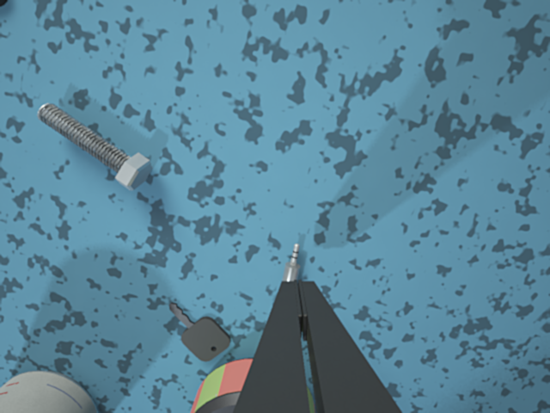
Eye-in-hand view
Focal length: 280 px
How far from the camera would you say the bolt at (x=97, y=146) is? I need it in centimeters. Answer: approximately 15 centimetres
How far from the camera would you say the key at (x=202, y=335) is? I need it in centimeters. Answer: approximately 19 centimetres
Between the key at (x=202, y=335) and the bolt at (x=97, y=146), how far is it? I need it in centimeters. Answer: approximately 13 centimetres
what depth is the plug at (x=292, y=266) at
I need it in centimeters. Answer: approximately 18 centimetres
Estimate depth: the spot at pixel (x=432, y=329). I need it in centimeters. Answer: approximately 19 centimetres
Estimate the distance between the camera and the spot at pixel (x=416, y=207). I need it in centimeters. Answer: approximately 17 centimetres
